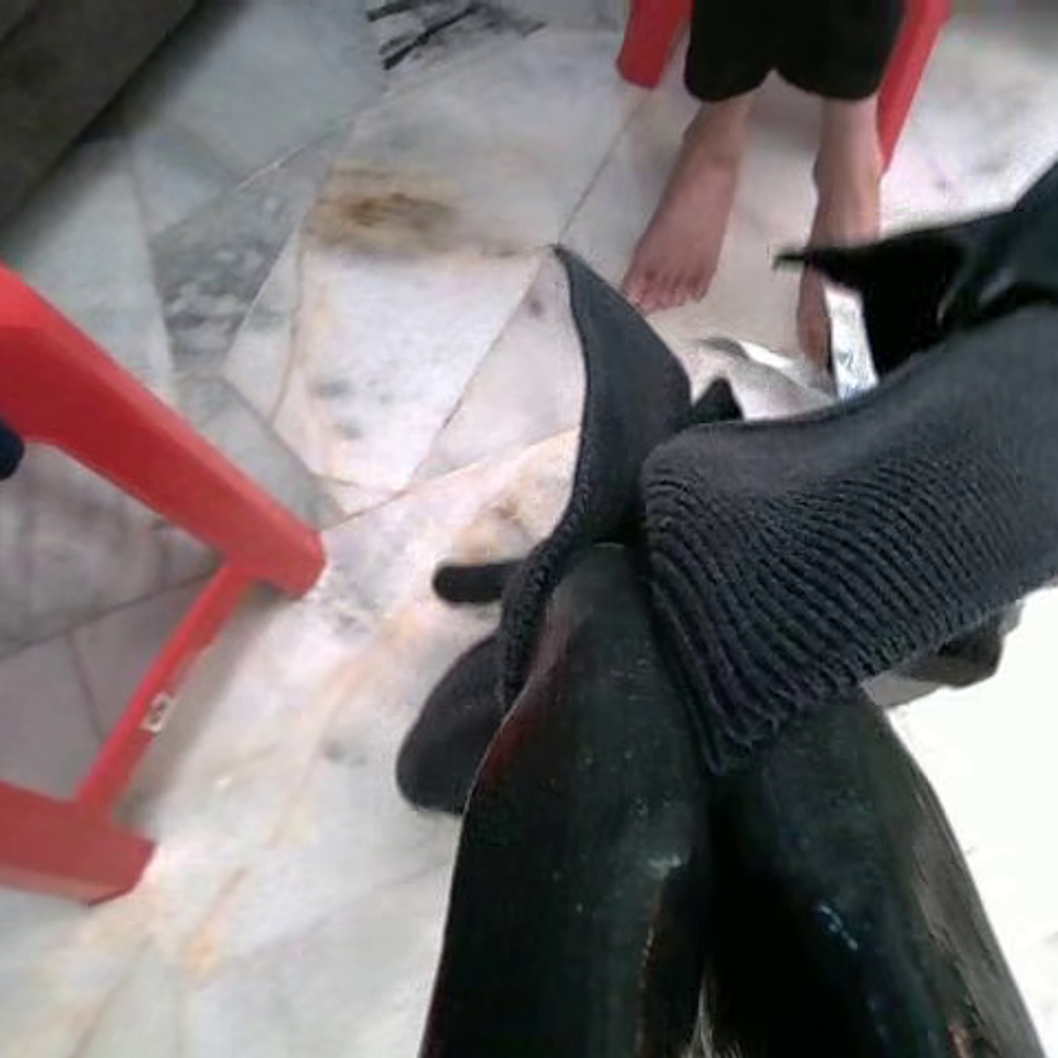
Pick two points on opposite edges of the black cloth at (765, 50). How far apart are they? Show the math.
Real span ≈ 16.9 cm
Edges: (688, 50), (891, 50)
Apparent span = 891 − 688 = 203 px
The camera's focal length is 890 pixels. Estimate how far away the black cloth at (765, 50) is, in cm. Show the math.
Distance = focal length × real span ÷ apparent span = 890 × 16.9 ÷ 203 = 74.1 cm
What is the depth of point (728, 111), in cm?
82.3
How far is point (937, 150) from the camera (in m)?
0.96
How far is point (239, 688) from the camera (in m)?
0.71
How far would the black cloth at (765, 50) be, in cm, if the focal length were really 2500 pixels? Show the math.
Distance = focal length × real span ÷ apparent span = 2500 × 16.9 ÷ 203 = 208.1 cm
